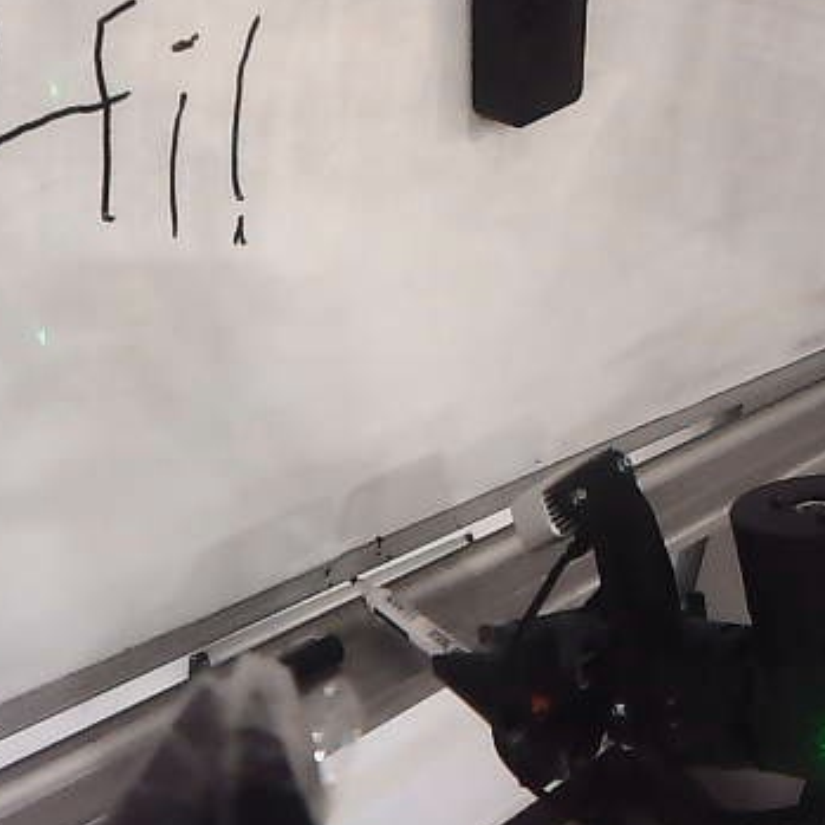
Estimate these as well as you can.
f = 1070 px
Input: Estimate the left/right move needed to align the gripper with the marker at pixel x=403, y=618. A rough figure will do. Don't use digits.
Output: right by five centimetres
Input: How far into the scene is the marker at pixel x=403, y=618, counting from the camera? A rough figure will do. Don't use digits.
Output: fifty-seven centimetres
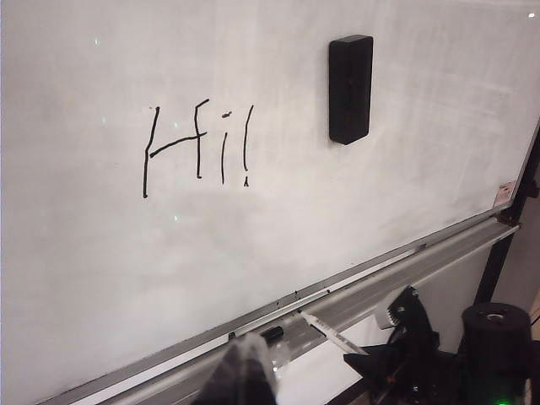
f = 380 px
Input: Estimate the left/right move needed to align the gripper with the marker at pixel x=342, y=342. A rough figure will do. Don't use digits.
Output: right by ten centimetres
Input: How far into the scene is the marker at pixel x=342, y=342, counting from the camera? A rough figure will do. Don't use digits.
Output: fifty-two centimetres
